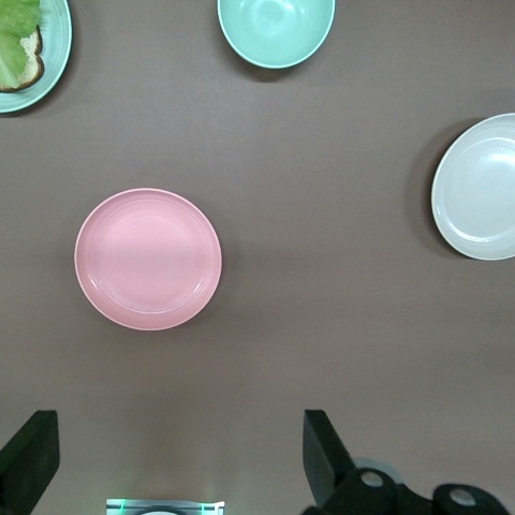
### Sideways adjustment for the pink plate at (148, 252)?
2.9 inches to the left

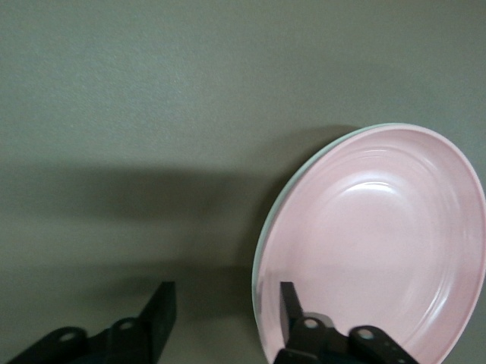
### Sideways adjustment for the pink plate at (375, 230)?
4.2 inches to the right

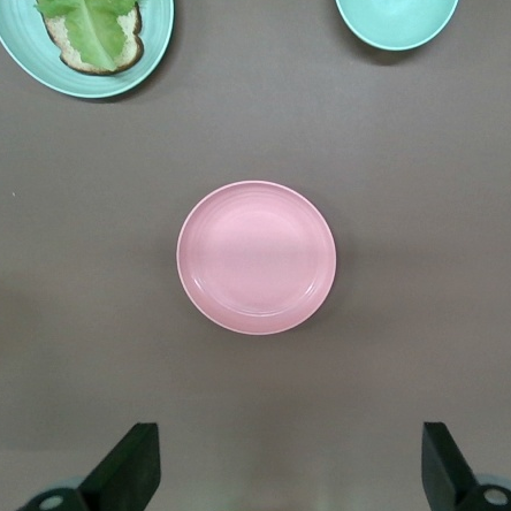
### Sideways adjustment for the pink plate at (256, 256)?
2.9 inches to the left

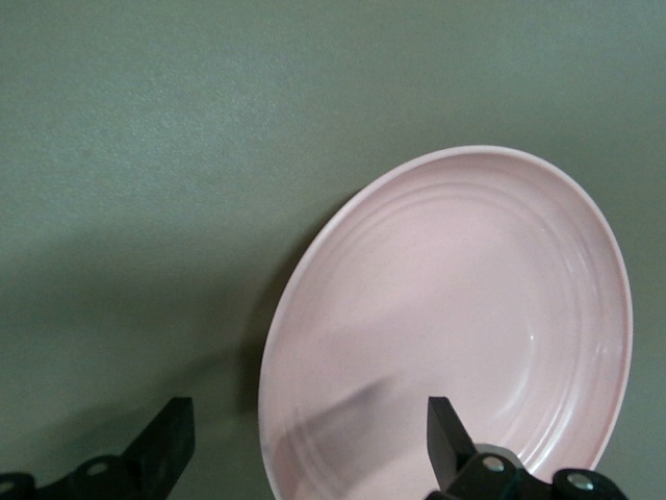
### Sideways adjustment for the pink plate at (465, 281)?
2.9 inches to the right

